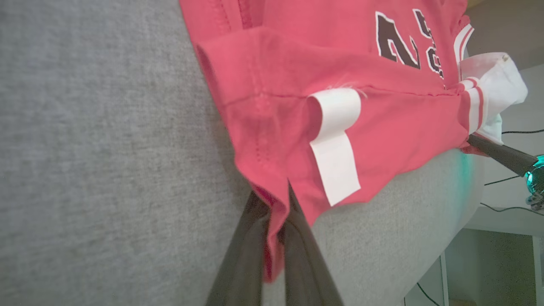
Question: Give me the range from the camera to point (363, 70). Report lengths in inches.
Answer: That's 5.2 in.

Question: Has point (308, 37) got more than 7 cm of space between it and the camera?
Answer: Yes.

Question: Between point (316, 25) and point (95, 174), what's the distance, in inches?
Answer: About 5.1 in, straight-line.

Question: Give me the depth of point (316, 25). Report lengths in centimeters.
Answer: It's about 11.8 cm away.

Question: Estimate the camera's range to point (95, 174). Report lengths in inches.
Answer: 2.5 in.

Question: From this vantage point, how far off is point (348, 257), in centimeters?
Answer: Around 13.6 cm.

